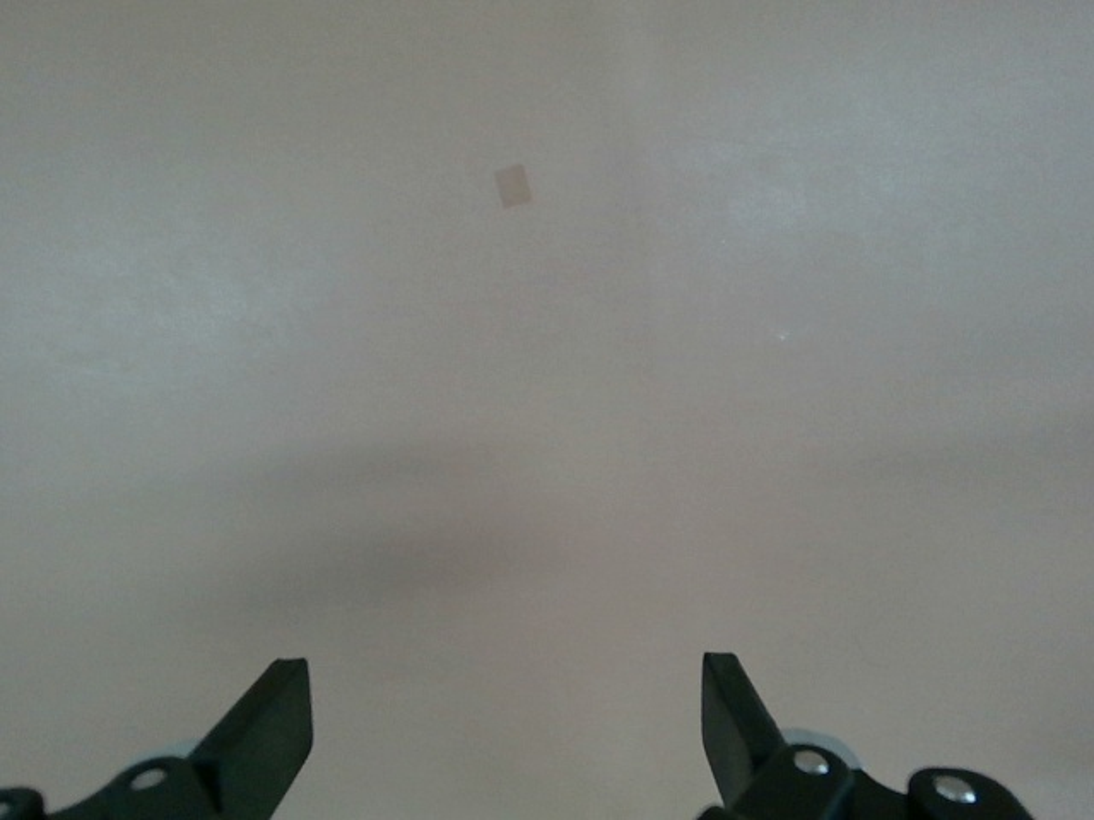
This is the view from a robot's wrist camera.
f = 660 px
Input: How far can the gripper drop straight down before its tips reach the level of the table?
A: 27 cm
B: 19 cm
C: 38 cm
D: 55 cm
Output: C
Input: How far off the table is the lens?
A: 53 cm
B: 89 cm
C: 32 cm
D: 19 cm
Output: A
